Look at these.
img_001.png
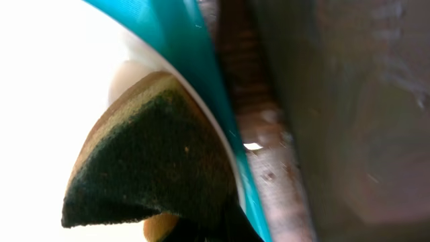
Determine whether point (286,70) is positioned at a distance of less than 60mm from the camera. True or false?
false
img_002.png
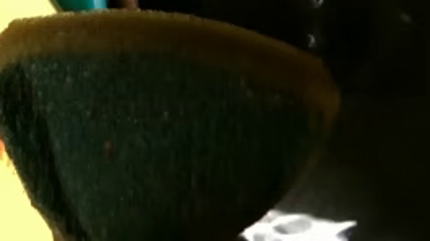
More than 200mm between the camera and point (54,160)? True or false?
false
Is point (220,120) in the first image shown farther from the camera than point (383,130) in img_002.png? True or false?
false
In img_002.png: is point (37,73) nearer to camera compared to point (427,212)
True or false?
true
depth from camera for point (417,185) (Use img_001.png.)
117mm
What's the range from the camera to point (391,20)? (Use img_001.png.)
88mm
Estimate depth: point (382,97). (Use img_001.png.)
99mm
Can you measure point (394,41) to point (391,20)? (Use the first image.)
9mm
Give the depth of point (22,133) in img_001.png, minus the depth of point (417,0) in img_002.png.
-57mm
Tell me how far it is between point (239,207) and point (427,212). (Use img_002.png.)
122mm
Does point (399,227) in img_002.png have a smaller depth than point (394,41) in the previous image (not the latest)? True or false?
false
